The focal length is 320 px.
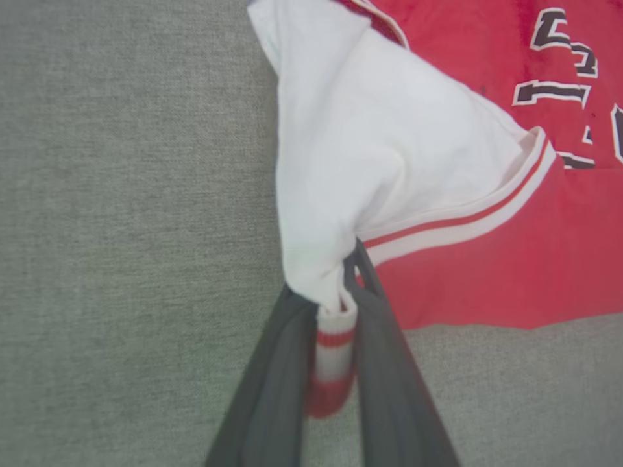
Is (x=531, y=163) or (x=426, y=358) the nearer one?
(x=531, y=163)

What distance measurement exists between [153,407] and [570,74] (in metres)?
0.253

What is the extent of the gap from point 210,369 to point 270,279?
42mm

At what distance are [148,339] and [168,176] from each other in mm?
66

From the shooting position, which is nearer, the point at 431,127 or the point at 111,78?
the point at 431,127

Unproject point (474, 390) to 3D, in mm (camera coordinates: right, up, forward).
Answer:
(81, -79, 151)

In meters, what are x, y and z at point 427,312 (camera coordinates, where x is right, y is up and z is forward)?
(0.052, -0.035, 0.139)

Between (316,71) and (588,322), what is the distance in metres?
0.194

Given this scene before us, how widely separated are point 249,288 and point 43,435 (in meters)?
0.093

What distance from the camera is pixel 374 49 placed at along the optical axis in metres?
0.104

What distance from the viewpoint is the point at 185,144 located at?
0.141 metres

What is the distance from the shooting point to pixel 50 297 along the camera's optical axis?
13.1 centimetres

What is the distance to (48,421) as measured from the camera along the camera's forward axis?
0.128 m

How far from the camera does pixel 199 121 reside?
143 millimetres

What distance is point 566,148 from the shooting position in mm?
151

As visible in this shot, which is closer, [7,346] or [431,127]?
[431,127]

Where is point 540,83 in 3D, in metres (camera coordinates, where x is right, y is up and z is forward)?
(0.122, 0.081, 0.153)

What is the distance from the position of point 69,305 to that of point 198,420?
6.7cm

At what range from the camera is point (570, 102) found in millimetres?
150

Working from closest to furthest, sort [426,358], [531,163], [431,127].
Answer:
[431,127] < [531,163] < [426,358]

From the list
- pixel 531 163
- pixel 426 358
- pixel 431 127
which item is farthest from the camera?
pixel 426 358

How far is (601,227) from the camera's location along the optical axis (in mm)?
152

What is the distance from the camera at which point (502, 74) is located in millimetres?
158
